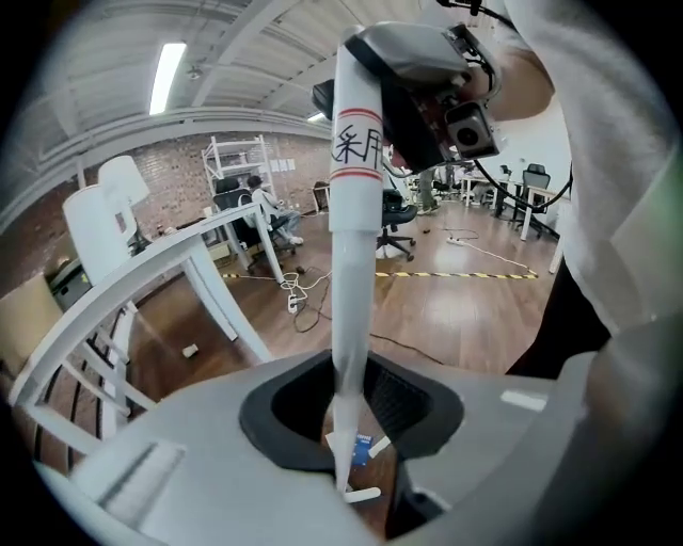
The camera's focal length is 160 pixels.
quick check: the surface at (450, 292) or the surface at (407, 209) closer to cam? Answer: The surface at (450, 292).
Need the camera-distance difference: the surface at (321, 150) minus the surface at (290, 177). I need it in m. Answer: 0.72 meters.
What's the z-distance of the surface at (322, 288) from the camera in m? Answer: 1.35 meters.
